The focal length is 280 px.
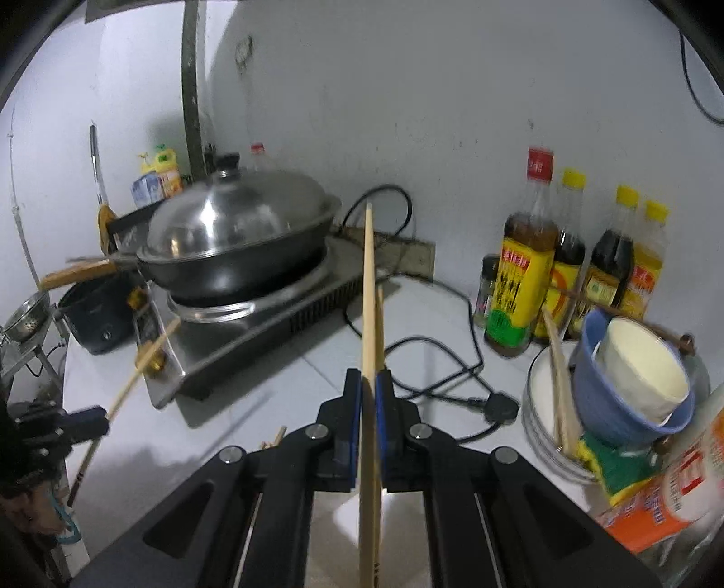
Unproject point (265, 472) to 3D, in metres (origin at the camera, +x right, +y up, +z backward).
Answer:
(-0.028, -0.047, -0.063)

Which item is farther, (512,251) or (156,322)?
(156,322)

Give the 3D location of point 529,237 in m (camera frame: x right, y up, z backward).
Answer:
(0.175, 0.071, -0.254)

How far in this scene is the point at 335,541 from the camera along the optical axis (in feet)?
0.55

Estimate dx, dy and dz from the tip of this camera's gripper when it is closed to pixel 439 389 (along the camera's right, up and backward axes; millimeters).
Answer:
(85, -64, -178)

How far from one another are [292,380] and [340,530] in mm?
196

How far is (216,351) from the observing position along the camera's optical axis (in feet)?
0.86

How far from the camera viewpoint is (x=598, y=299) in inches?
9.85

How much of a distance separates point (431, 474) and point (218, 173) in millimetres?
426

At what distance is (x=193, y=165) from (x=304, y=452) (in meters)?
1.10

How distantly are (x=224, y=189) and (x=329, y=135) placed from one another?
31.9 centimetres

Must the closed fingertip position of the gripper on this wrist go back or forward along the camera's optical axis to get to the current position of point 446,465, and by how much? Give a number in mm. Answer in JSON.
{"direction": "back", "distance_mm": 66}

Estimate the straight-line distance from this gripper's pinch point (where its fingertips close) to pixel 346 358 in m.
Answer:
0.24

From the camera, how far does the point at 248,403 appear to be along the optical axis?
0.30m

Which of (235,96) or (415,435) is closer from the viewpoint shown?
(415,435)

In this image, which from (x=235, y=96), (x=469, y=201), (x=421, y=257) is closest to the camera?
(x=469, y=201)

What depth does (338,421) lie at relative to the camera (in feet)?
0.27

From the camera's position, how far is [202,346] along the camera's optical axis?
27.0 centimetres

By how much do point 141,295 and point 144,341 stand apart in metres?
0.13

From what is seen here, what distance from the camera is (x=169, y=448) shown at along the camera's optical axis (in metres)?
0.23

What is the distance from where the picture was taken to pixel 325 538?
0.558 feet

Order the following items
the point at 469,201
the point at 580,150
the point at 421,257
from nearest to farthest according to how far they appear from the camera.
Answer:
the point at 580,150 → the point at 469,201 → the point at 421,257

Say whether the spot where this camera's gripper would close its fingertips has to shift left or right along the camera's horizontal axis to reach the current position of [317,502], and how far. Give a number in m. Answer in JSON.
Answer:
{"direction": "left", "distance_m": 0.045}

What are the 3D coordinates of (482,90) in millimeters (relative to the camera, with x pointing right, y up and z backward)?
(171, 312, -291)

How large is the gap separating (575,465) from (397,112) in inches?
21.30

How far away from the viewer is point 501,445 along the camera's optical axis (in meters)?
0.23

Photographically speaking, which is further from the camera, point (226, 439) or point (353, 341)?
point (353, 341)
